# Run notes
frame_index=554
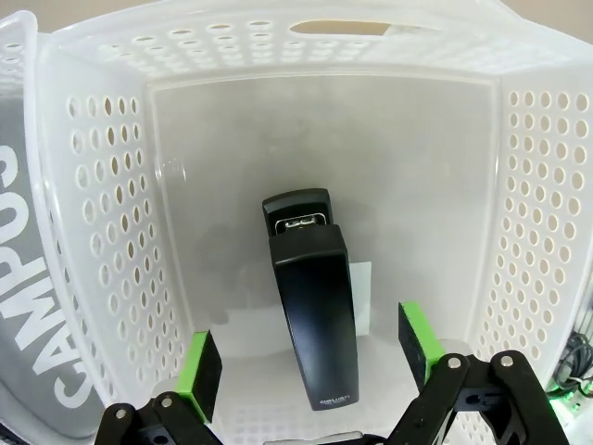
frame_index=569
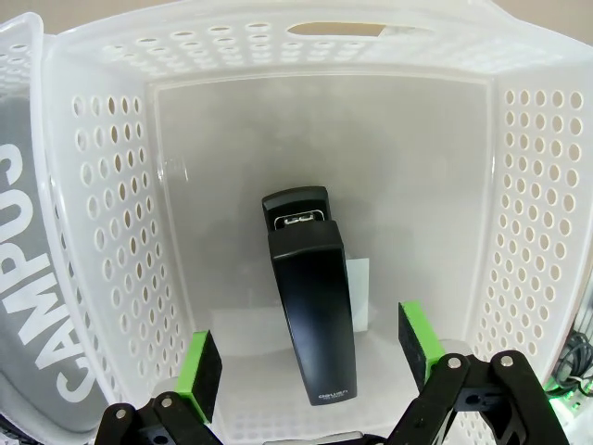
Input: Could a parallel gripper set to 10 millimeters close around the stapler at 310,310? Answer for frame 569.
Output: no
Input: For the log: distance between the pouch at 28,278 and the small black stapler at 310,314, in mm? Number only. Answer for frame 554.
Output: 151
